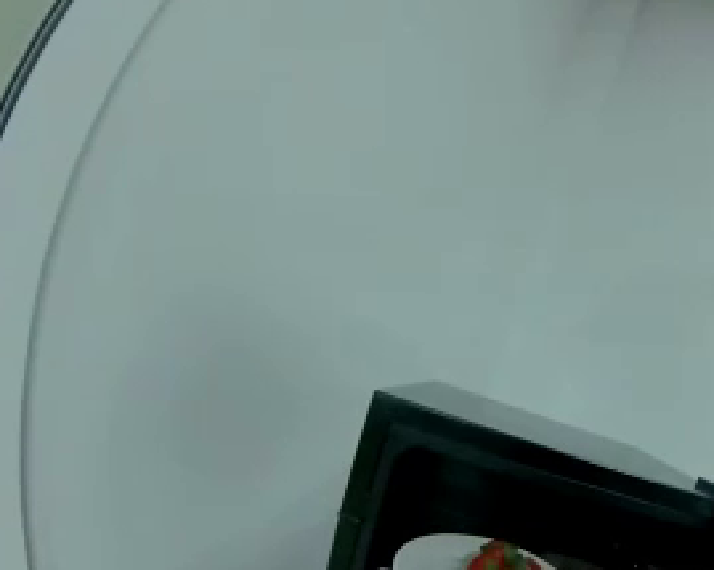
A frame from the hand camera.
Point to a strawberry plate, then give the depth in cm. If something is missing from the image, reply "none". column 455, row 566, 26.8 centimeters
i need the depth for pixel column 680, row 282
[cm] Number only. 77.5
